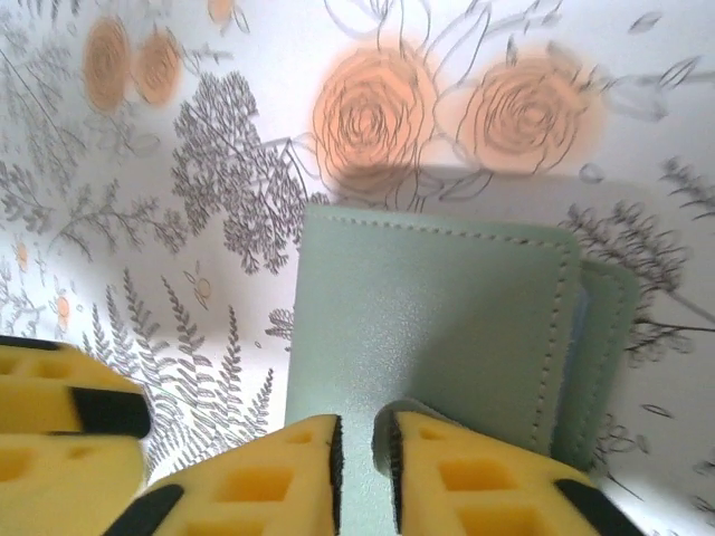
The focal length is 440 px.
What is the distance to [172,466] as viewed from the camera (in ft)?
0.624

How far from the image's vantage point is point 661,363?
0.088 meters

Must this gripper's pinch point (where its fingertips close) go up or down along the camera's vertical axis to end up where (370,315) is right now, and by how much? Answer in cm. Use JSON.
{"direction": "up", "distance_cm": 2.4}

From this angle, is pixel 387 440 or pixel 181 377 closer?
pixel 387 440

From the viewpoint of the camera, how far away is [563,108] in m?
0.094

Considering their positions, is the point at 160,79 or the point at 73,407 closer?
the point at 73,407

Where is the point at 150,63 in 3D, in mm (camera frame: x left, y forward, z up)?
(86, 176, 84)

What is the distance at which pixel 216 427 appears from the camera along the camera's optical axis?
0.171 metres

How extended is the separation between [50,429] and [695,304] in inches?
6.47

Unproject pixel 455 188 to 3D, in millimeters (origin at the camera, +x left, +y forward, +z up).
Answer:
(-24, 109, 20)

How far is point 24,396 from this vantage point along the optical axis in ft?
0.392

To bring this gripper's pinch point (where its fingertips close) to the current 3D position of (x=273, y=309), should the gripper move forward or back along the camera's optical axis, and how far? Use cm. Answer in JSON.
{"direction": "forward", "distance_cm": 5.5}

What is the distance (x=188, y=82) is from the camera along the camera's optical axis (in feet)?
0.537

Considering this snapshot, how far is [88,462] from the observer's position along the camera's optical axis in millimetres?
101

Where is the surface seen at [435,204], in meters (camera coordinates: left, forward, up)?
(-0.019, 0.113, 0.016)

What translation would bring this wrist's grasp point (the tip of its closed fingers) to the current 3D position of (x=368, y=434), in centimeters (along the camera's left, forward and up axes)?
(-0.1, 1.3, -0.5)

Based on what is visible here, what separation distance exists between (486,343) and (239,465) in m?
0.051

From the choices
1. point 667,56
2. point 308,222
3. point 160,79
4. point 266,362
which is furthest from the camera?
point 160,79

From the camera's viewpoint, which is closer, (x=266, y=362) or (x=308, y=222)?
(x=308, y=222)

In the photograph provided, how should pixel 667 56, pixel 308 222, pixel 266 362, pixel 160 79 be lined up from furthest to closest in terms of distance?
1. pixel 160 79
2. pixel 266 362
3. pixel 308 222
4. pixel 667 56

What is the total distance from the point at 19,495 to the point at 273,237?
9.0cm

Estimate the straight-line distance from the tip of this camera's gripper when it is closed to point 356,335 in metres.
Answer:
0.023

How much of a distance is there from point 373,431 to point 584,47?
9.8 centimetres

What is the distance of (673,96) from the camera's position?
8.4cm

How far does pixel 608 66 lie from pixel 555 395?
6.8cm

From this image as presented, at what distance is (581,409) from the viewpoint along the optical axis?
9.4cm

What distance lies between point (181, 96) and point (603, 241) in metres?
0.154
